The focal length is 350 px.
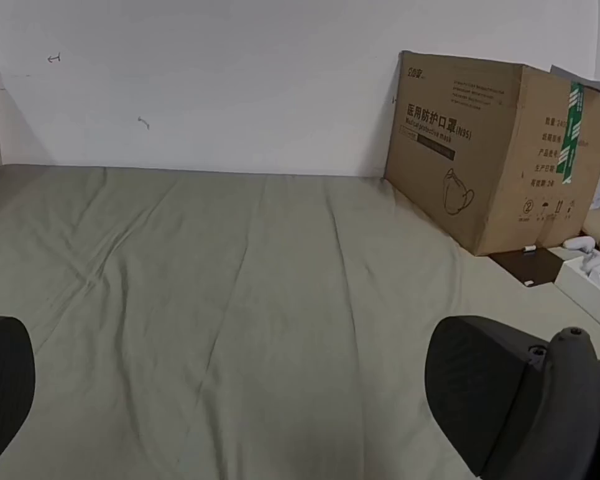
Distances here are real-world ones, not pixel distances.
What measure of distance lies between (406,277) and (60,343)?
674 mm

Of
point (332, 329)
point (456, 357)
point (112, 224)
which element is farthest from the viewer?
point (112, 224)

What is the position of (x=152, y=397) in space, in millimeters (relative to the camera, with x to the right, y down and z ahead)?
(-180, 217, 417)

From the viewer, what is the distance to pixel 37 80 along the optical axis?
88.2cm

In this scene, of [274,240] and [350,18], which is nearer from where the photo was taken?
[274,240]

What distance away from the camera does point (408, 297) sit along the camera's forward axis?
2.325 ft

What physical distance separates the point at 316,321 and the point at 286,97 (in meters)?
0.84

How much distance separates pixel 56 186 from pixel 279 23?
90.8 cm

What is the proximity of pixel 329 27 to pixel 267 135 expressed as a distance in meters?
0.45

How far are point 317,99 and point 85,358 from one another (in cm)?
107.9

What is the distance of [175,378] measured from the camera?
0.46m

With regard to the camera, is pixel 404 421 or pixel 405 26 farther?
pixel 405 26

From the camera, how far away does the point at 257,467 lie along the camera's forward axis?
1.208ft

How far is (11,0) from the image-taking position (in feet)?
2.30

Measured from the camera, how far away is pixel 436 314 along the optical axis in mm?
669

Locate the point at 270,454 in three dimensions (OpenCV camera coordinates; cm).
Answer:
(-2.3, 26.2, 38.6)

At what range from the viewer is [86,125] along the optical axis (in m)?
1.02

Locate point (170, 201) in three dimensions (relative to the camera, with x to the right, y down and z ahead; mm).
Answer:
(-362, -102, 944)

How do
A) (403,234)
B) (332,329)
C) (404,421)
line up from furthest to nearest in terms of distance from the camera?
(403,234)
(332,329)
(404,421)

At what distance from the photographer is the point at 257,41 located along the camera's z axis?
3.394 ft

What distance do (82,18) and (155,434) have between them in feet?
3.87

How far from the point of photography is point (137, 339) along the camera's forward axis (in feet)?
1.63

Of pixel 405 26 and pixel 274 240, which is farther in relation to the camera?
pixel 405 26
